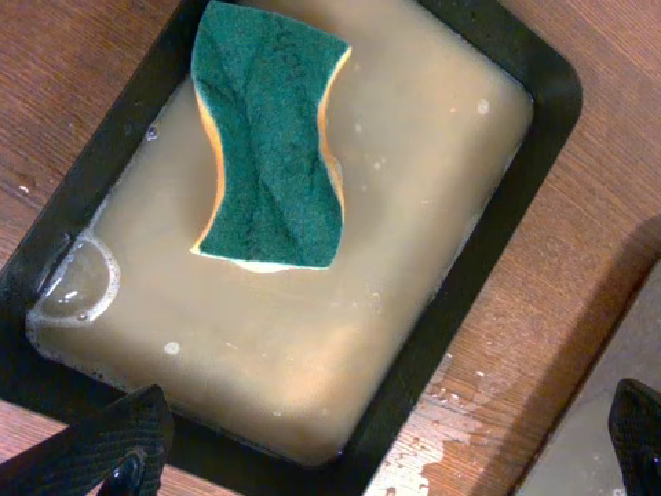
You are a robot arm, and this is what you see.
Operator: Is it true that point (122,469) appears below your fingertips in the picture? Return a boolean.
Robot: True.
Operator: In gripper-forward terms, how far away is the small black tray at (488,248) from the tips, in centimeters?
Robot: It's 15.0 centimeters.
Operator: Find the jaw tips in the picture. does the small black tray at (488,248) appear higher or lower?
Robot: In the picture, the small black tray at (488,248) appears higher than the jaw tips.
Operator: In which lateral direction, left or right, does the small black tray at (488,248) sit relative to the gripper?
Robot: Right.
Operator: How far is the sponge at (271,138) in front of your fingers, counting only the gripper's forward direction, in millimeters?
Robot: About 136 millimeters along the axis.
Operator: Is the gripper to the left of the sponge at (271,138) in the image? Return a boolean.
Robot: False
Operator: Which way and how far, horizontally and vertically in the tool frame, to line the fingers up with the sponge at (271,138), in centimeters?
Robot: Move 5.6 centimeters left and 2.8 centimeters up.
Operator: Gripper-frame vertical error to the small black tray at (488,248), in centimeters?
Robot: It's 3.6 centimeters down.
